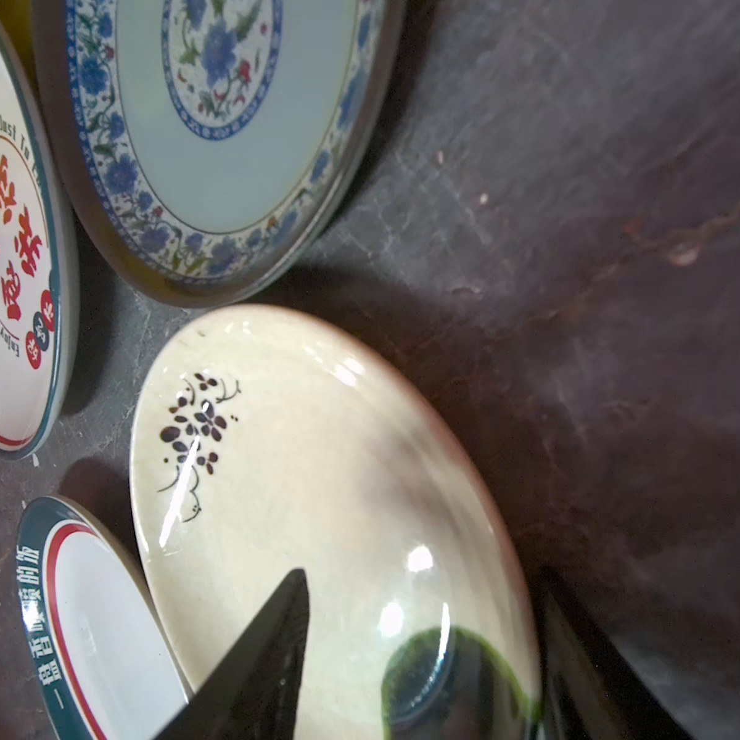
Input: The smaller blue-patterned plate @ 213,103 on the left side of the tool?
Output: Yep.
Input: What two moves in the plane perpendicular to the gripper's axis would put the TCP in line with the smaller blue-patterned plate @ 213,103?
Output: Left by 59mm / up by 96mm.
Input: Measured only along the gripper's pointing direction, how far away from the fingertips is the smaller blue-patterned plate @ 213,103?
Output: 85mm.
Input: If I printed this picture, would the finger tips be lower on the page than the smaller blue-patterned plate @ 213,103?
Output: Yep.
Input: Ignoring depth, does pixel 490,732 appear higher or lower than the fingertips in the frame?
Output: Lower.
